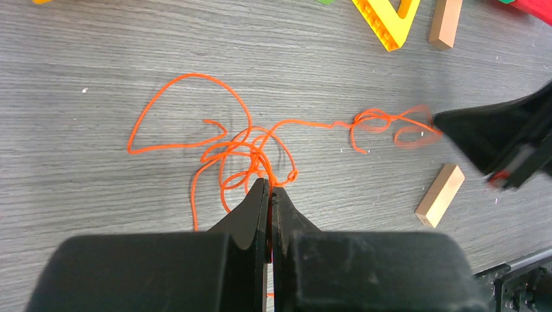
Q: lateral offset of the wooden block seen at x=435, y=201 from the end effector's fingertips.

18.0 cm to the right

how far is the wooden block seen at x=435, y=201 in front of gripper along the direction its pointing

About 7.8 cm

